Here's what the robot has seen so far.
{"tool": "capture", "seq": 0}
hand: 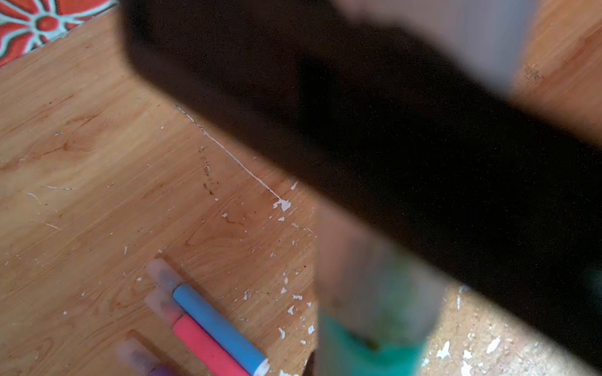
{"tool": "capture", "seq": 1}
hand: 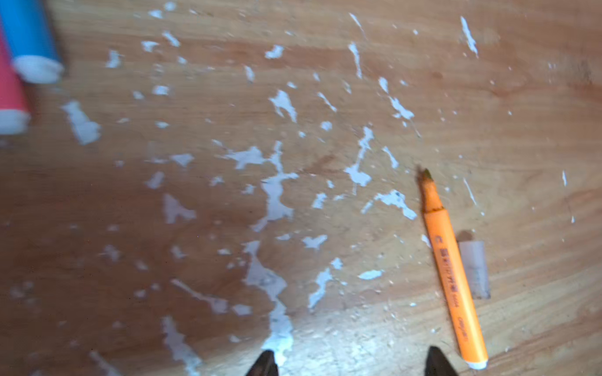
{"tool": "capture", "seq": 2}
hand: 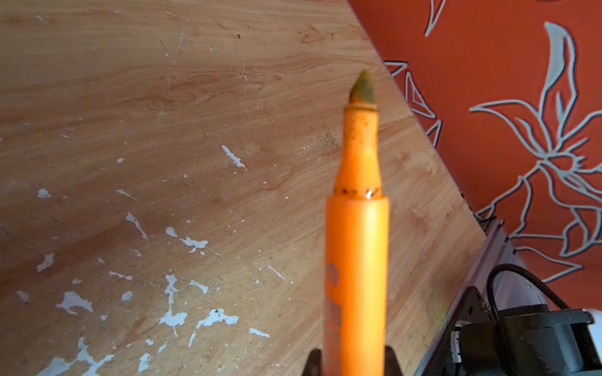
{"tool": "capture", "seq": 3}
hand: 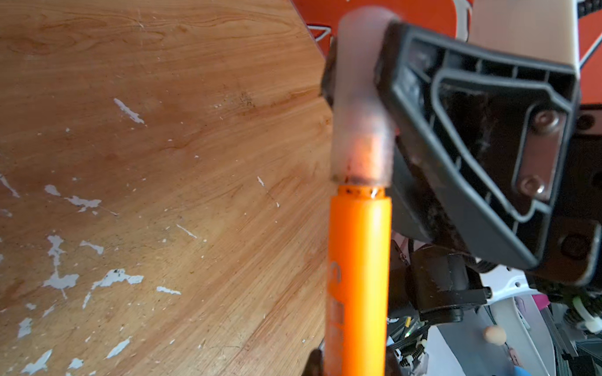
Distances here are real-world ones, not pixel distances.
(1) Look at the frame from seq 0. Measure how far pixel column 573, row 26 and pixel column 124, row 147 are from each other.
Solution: ~54.3 centimetres
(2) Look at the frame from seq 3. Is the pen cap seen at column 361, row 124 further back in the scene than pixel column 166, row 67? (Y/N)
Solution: N
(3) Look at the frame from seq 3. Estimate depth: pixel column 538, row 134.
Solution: ~8.9 centimetres
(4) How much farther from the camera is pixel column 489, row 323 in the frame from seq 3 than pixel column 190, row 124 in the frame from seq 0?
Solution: 27.7 centimetres
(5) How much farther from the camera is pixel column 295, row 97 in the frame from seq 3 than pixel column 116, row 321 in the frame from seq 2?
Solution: 25.0 centimetres
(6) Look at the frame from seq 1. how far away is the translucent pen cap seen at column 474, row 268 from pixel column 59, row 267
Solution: ~22.5 centimetres
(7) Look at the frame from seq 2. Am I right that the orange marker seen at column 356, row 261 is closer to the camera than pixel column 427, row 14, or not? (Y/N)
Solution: Y
